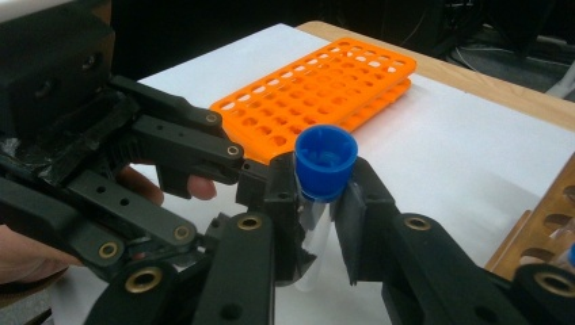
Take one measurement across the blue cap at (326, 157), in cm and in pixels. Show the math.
Physical size ≈ 1.9 cm
Opposite edges: (326, 125), (326, 201)
Apparent size = 201 − 125 = 76 px
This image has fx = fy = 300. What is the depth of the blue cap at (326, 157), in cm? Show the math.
Depth = focal length × physical size / apparent size = 300 × 1.9 / 76 = 7.5 cm
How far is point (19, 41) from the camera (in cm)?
9.3
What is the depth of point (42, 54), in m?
0.10
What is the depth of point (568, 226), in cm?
15.5
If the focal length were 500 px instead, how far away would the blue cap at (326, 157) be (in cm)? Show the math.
Depth = focal length × physical size / apparent size = 500 × 1.9 / 76 = 12.5 cm
